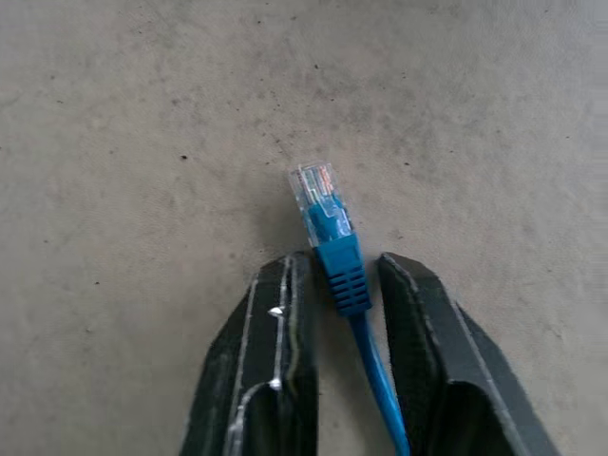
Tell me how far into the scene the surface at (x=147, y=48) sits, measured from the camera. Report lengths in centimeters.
12.0 cm.

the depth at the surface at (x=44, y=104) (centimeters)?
11.9 cm.

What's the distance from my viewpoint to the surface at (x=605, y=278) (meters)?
0.104 m.

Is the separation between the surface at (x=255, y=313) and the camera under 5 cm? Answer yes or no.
No.

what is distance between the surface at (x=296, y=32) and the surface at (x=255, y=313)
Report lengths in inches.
3.7 in.

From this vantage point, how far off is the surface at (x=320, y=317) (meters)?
0.104 m.

